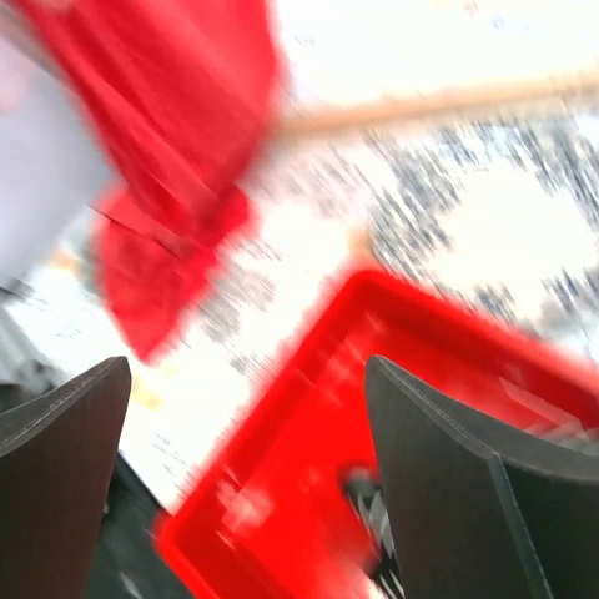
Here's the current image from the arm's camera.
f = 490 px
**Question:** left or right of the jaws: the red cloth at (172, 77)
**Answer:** Left, no doubt.

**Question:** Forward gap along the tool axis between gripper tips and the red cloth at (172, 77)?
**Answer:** About 32.0 cm, forward only.

